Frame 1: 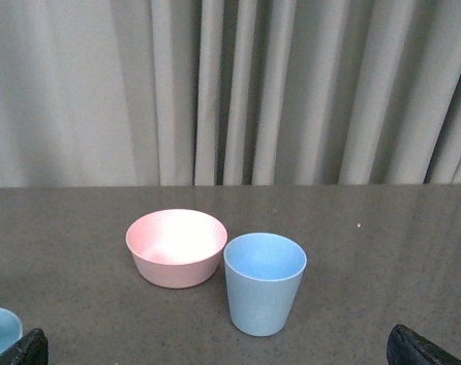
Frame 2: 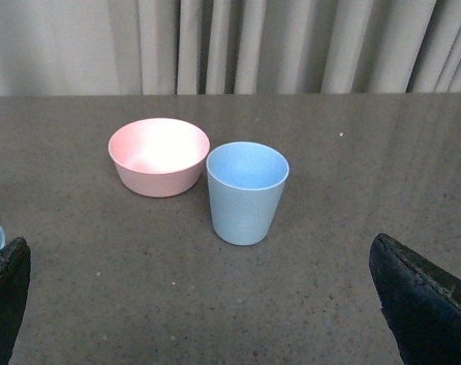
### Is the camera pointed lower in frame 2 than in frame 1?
yes

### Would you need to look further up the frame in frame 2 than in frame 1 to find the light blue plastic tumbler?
yes

